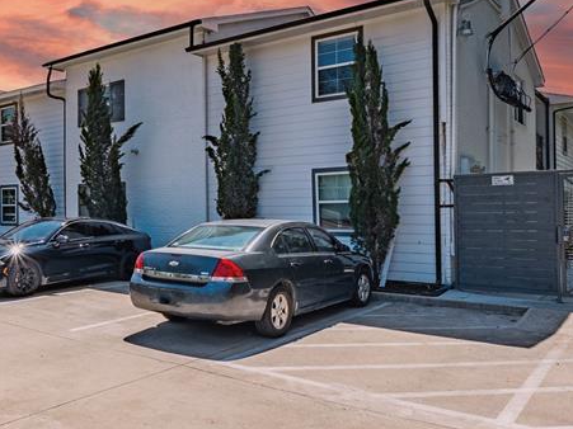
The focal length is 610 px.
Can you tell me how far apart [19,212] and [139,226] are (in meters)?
6.27

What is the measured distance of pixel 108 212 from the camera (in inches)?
643

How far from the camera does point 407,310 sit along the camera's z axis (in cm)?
1063

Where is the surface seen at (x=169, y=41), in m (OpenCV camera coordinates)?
(-3.17, -4.69, 15.82)

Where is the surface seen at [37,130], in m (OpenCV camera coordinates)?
(-8.68, -2.93, 19.78)

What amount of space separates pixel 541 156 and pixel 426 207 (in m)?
11.8

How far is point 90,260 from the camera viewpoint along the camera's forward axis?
40.4 feet

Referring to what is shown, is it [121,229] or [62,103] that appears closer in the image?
[121,229]

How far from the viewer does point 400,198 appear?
1285 cm

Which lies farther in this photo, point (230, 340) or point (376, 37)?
point (376, 37)

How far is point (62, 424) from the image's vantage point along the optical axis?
4.67m

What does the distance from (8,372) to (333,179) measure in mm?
8911

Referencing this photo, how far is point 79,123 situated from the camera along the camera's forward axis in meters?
17.4

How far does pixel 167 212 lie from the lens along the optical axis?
1614 centimetres

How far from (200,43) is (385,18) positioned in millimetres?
4668

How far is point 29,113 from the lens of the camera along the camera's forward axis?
65.9 ft

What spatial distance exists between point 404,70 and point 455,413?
28.1ft

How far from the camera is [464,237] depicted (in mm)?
12205

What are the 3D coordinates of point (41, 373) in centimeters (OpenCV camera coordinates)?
(-253, 165, 600)

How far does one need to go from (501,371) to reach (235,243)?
3299 millimetres

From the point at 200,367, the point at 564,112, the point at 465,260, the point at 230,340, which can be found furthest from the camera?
the point at 564,112

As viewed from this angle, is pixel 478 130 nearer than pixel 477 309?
No

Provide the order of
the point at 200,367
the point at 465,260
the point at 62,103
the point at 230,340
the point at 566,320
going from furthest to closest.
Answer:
1. the point at 62,103
2. the point at 465,260
3. the point at 566,320
4. the point at 230,340
5. the point at 200,367
